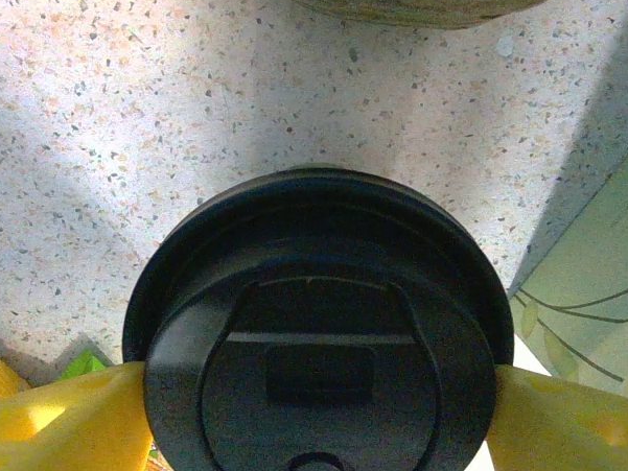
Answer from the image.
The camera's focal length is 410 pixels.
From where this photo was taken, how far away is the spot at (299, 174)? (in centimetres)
It's about 8.8 cm away.
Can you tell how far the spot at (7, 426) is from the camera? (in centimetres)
Estimated at 6.8 cm.
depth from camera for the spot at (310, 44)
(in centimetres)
Somewhere near 17.0 cm.
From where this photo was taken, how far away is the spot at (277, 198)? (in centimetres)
Estimated at 8.7 cm.
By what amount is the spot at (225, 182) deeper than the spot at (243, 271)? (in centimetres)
Approximately 11.5 cm.
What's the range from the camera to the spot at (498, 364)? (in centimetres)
8.7 cm.
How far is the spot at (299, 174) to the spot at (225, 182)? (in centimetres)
~10.9 cm
